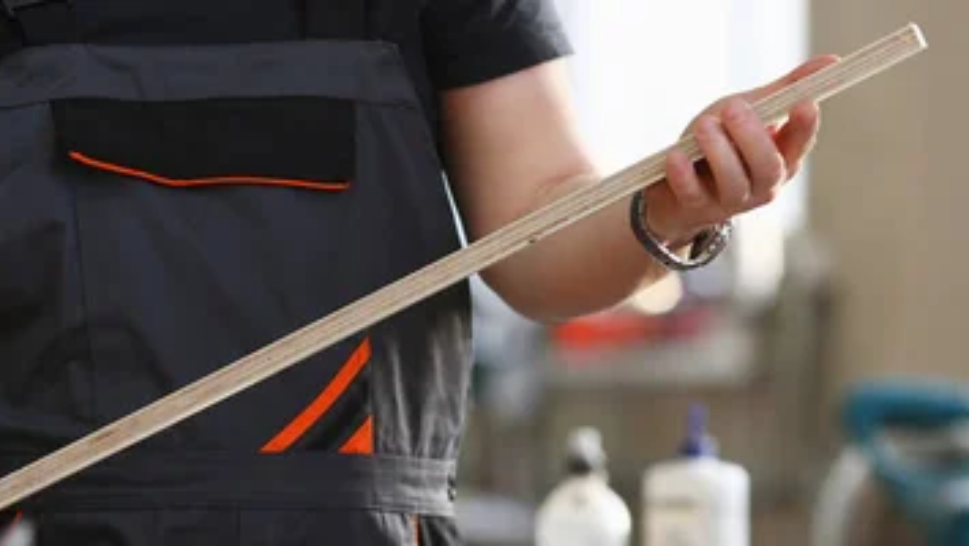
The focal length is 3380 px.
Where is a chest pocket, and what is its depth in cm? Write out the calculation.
Pixel: (214, 140)
Opposite edges: (55, 132), (353, 146)
Apparent size = √((353 - 55)² + (146 - 132)²) = 298 px
Real size ≈ 19.8 cm
Distance = focal length · real size / apparent size = 3380 · 19.8 / 298 = 224.6 cm
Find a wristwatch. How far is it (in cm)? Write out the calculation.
Pixel: (661, 249)
Opposite edges: (629, 225), (724, 249)
Apparent size = √((724 - 629)² + (249 - 225)²) = 98 px
Real size ≈ 6.5 cm
Distance = focal length · real size / apparent size = 3380 · 6.5 / 98 = 224.2 cm
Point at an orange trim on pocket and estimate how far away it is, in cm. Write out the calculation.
Pixel: (206, 178)
Opposite edges: (72, 156), (348, 187)
Apparent size = √((348 - 72)² + (187 - 156)²) = 278 px
Real size ≈ 18.4 cm
Distance = focal length · real size / apparent size = 3380 · 18.4 / 278 = 223.7 cm
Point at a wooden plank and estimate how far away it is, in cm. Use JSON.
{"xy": [399, 296], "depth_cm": 208.2}
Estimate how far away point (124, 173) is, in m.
2.240
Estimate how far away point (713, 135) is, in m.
2.060
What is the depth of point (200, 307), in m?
2.215
